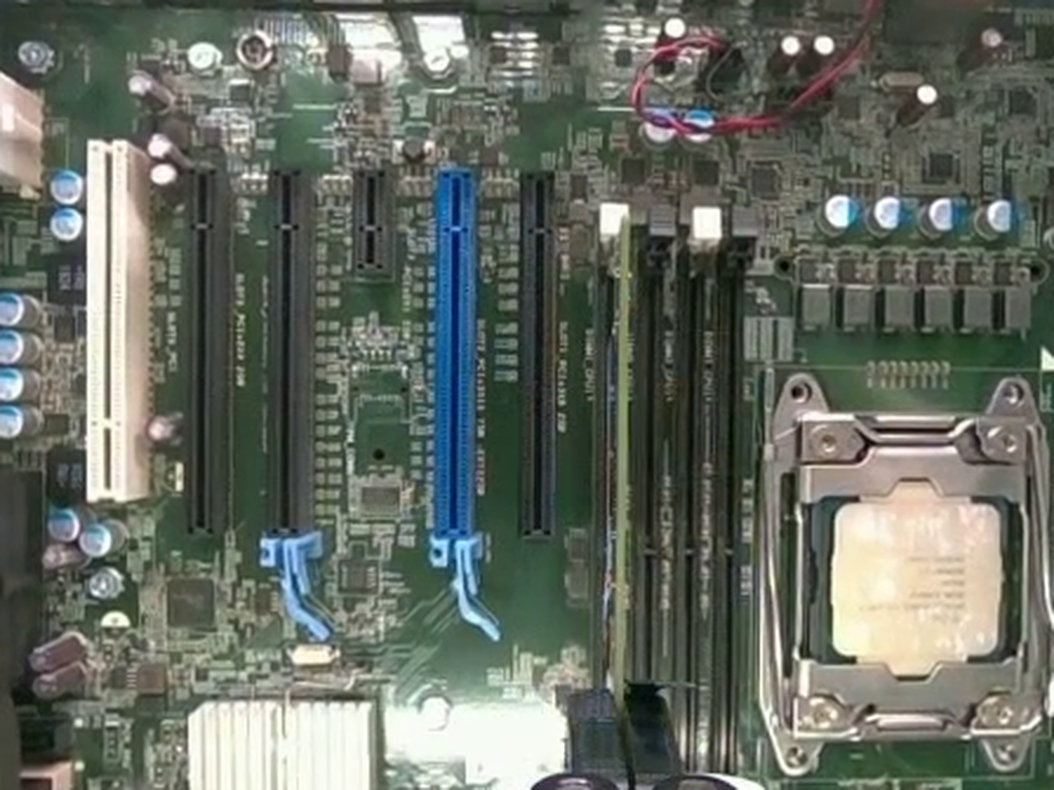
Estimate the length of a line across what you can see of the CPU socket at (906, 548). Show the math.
Real size ≈ 8.3 cm
Endpoints: (903, 415), (911, 739)
Size in pixels = √((911 - 903)² + (739 - 415)²) = 324 px
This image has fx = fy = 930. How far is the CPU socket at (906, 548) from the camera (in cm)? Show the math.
Distance = focal length × real size / size in pixels = 930 × 8.3 / 324 = 23.8 cm
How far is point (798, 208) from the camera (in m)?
0.24
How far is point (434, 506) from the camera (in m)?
0.23
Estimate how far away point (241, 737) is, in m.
0.23
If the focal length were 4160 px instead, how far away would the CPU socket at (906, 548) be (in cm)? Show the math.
Distance = focal length × real size / size in pixels = 4160 × 8.3 / 324 = 106.6 cm
